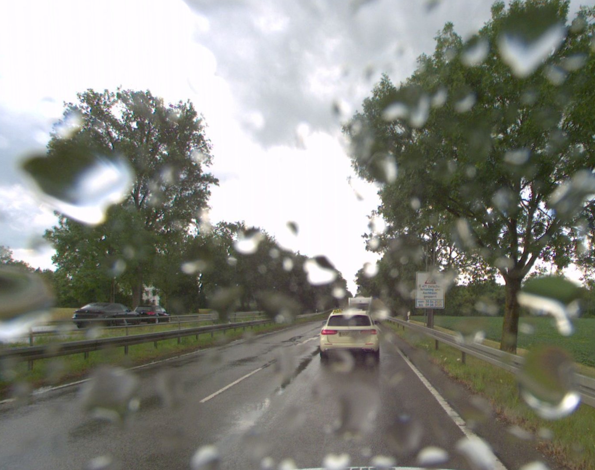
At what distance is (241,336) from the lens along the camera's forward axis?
2369cm

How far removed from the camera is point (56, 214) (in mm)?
41272

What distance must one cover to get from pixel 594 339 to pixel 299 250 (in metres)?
53.3

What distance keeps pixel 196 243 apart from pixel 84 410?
54780 millimetres

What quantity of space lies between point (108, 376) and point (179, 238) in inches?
1629

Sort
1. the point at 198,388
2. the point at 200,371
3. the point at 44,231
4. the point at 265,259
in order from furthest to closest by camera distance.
the point at 265,259
the point at 44,231
the point at 200,371
the point at 198,388

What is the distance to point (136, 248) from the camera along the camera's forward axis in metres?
42.9

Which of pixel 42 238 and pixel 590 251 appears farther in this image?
pixel 42 238

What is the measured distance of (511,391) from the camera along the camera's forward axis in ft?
21.7

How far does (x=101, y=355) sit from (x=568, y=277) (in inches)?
739

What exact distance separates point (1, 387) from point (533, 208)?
59.0ft

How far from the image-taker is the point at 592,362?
1921cm

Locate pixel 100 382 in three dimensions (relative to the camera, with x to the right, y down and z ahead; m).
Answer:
(-4.23, 3.20, 9.55)

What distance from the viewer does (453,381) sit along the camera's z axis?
790 centimetres

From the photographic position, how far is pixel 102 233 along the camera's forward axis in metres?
45.2

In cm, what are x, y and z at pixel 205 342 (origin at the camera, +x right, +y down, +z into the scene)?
(-395, 471, 1895)

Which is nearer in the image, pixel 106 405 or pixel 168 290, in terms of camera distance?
pixel 106 405

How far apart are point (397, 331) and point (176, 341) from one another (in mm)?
12467

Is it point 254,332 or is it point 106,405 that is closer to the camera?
point 106,405

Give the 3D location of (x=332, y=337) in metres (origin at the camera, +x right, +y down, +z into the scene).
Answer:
(1.04, 2.92, 11.96)

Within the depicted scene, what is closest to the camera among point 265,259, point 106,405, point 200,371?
point 106,405

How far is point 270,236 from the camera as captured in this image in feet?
217

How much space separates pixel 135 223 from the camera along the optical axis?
138 feet
